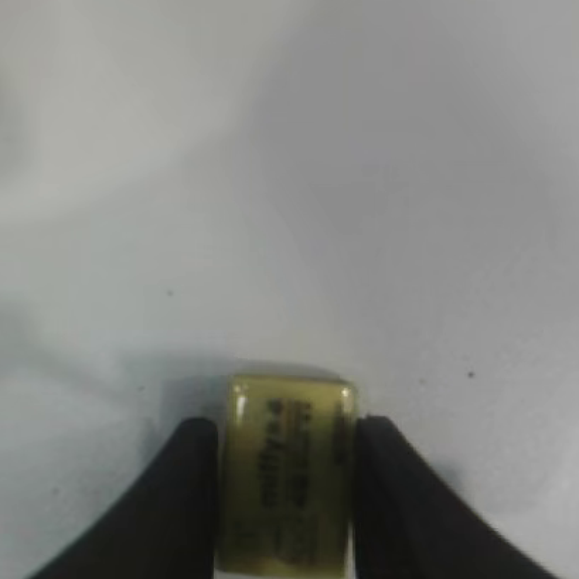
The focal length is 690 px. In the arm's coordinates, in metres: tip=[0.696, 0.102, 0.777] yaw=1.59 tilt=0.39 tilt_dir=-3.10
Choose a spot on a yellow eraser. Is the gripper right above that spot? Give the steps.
Yellow eraser: at (289, 438)
Spot straight below the gripper: (286, 467)
Gap right in the image ≈ 0.000 m
Gap up in the image ≈ 0.006 m
Image right, in the arm's axes = (cos(yaw), sin(yaw)) = (cos(1.59), sin(1.59)) = (-0.019, 1.000)
Image up, in the arm's axes = (-sin(yaw), cos(yaw)) = (-1.000, -0.019)
Move = gap right × image right + gap up × image up = 0.000 × (-0.019, 1.000) + 0.006 × (-1.000, -0.019) = (-0.006, 0.000) m
Goal = tip + move = (0.696, 0.102) + (-0.006, 0.000) = (0.690, 0.102) m
Distance to move = √((-0.006)² + 0.000²) = 0.006 m
Lined up (within 0.02 m)? 0.006 < 0.02, so yes
